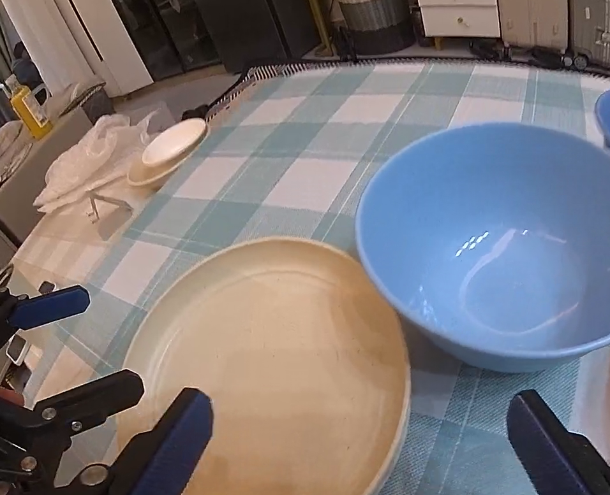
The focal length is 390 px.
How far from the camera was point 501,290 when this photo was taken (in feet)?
0.820

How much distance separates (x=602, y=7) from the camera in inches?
43.57

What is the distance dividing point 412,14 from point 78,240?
200.6cm

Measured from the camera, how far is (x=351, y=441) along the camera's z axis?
0.692ft

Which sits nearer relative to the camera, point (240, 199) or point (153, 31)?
point (240, 199)

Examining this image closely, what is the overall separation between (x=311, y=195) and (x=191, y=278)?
16.4 cm

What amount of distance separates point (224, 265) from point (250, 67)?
2.410 meters

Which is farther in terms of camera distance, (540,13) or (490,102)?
(540,13)

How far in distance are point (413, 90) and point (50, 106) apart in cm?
198.3

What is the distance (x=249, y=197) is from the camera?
1.491 feet

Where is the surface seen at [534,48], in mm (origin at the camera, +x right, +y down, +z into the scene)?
(1064, -1018, 1491)

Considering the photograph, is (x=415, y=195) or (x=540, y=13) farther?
(x=540, y=13)

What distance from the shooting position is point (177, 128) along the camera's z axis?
2.636 feet

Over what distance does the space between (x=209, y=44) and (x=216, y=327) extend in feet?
8.930

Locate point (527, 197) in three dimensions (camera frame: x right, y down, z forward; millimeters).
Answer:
(164, -41, 258)

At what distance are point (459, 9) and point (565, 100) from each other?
159.5cm

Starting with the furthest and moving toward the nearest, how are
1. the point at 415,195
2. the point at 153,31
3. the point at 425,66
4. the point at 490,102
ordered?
1. the point at 153,31
2. the point at 425,66
3. the point at 490,102
4. the point at 415,195

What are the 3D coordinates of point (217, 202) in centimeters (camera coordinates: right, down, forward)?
(-10.8, -5.7, 47.4)

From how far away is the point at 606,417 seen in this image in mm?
173

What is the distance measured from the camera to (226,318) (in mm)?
311

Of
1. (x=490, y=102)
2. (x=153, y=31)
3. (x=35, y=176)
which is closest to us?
(x=490, y=102)

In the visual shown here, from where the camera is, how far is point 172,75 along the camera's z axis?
291.5 centimetres

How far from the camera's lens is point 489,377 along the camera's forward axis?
0.223 metres
